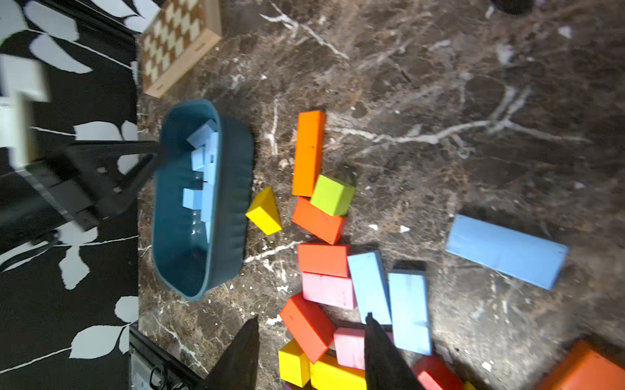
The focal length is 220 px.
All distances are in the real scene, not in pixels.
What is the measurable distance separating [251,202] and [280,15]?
0.238 meters

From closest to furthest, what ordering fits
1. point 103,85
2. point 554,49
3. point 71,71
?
1. point 554,49
2. point 71,71
3. point 103,85

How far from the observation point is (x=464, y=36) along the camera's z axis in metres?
0.178

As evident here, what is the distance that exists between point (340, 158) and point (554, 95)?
0.163 m

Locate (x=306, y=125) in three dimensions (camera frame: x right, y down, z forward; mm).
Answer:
(-3, -79, 248)

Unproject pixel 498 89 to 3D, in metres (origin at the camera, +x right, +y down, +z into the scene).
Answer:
(0.143, -0.079, 0.166)

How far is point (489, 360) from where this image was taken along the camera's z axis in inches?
6.55

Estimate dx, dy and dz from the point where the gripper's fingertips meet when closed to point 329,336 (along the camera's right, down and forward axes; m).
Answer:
(0.020, 0.080, 0.130)

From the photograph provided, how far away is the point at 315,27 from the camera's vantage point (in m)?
0.259

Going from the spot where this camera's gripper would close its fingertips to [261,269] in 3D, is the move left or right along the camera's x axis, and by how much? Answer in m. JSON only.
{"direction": "left", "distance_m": 0.068}

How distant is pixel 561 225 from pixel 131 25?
2.883ft

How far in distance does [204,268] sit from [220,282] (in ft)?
0.290

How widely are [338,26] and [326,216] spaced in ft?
0.646

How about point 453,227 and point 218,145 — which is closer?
point 453,227

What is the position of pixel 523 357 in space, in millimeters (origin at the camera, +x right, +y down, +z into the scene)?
(154, 105, 156)

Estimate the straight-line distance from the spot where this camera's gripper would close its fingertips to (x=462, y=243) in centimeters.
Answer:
13.6

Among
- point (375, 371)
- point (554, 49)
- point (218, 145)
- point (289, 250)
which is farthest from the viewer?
point (289, 250)

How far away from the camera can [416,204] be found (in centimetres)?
19.7

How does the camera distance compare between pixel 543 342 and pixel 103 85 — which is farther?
pixel 103 85

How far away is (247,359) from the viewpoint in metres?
0.075

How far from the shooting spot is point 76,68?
1.697 feet

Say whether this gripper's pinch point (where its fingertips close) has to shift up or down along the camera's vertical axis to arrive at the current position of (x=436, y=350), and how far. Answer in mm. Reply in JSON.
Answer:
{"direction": "down", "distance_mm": 69}

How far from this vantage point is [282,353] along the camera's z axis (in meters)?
0.244

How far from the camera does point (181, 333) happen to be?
16.91 inches

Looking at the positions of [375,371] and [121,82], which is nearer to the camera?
[375,371]

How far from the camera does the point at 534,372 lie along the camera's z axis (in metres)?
0.153

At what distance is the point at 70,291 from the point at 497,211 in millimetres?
784
